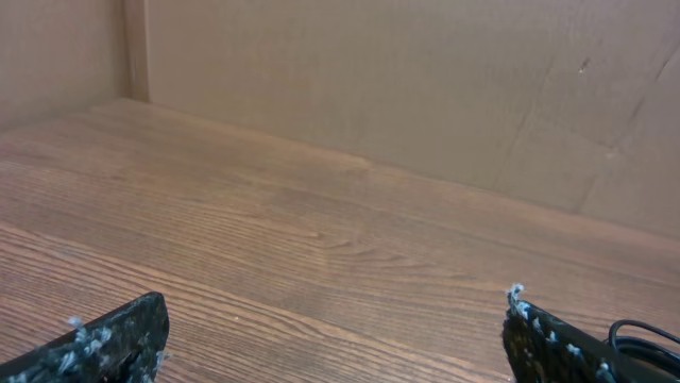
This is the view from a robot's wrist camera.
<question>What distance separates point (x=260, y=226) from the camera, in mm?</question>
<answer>~404mm</answer>
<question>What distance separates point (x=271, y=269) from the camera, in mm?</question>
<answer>~347mm</answer>
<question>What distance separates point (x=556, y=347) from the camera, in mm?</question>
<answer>~74mm</answer>
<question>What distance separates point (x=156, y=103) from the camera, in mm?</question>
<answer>~677mm</answer>
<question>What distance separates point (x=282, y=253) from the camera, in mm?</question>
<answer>~370mm</answer>
